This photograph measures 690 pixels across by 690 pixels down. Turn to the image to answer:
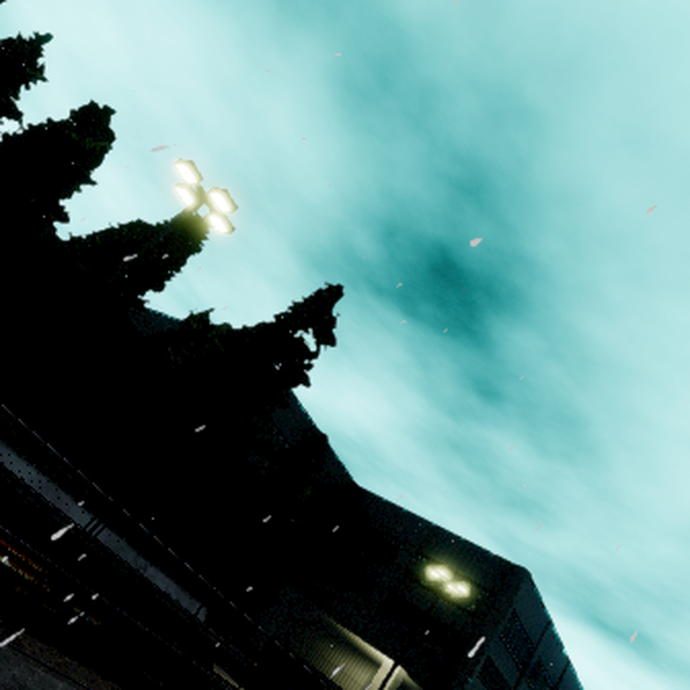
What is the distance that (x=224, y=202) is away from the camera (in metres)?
18.9

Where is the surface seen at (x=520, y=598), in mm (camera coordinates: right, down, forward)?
(12091, 16923, 43471)

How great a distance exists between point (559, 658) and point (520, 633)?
9.36m

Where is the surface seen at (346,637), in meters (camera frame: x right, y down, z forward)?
(0.42, 15.90, 36.79)

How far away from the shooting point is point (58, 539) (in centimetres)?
1076

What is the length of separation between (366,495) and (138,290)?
27.6m

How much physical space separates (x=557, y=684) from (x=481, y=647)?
16404 millimetres

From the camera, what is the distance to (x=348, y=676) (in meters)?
35.3

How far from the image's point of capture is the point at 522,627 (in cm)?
4476

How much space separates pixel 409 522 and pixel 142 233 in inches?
1123

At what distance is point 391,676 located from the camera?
3273 centimetres

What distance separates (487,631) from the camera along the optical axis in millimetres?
41357

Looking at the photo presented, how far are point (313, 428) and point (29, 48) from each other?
1148 inches

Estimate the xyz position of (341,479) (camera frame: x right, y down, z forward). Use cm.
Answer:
(25, 1053, 5279)

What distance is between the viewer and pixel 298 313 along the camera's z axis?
2835 cm

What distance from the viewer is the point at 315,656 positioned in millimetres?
36860

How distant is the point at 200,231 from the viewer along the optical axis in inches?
1388
